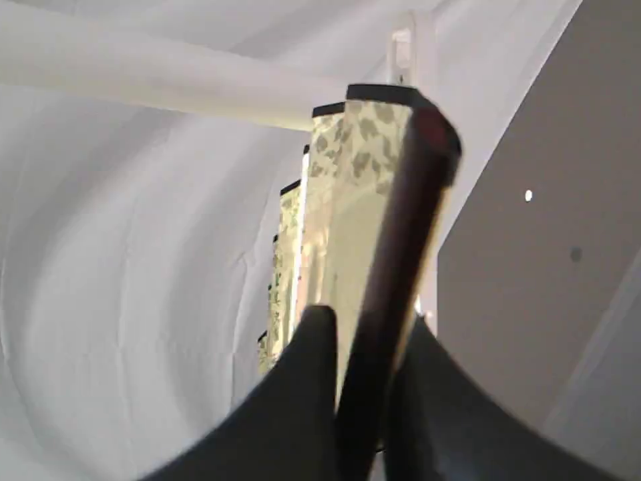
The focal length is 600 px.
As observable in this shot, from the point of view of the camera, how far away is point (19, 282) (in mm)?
1338

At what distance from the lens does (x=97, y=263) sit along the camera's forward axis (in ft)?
4.476

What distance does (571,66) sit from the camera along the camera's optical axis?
8.560 ft

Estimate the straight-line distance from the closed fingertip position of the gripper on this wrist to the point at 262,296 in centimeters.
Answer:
139.7

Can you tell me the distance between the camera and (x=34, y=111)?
1.183 meters

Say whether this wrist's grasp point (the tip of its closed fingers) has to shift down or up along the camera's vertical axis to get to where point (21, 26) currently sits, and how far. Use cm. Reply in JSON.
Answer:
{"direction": "up", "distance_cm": 9.7}

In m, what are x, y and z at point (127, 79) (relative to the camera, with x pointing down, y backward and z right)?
(-0.060, -0.224, -0.071)

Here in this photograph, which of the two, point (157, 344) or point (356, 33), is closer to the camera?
point (356, 33)

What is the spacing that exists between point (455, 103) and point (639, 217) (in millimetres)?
2136

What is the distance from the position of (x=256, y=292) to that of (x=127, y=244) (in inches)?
12.81

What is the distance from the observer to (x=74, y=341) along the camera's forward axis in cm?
145.9

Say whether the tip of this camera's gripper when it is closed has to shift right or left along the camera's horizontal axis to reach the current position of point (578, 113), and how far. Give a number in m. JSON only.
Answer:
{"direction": "right", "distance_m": 1.190}

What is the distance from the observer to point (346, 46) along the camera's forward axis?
1.216 meters

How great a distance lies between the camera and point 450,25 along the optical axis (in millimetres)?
1213

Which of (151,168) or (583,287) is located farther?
(583,287)

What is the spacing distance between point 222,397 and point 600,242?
2.237m

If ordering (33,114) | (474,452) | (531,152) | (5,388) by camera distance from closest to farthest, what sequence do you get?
(474,452) < (33,114) < (5,388) < (531,152)

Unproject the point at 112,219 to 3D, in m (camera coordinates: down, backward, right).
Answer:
(-0.046, -1.321, -0.446)

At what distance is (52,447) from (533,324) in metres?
2.445

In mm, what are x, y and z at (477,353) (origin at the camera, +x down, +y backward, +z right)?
(605, -3257, 845)

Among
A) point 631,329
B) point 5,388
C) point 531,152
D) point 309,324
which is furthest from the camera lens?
point 631,329

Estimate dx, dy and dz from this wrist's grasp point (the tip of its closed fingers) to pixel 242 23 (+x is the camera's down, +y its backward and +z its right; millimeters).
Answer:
(-444, -1033, -159)

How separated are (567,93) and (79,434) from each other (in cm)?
234.6

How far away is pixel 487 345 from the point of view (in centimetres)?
325.4

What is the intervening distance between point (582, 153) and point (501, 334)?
1.055 m

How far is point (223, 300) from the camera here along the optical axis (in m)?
1.499

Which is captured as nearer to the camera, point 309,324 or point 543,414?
point 309,324
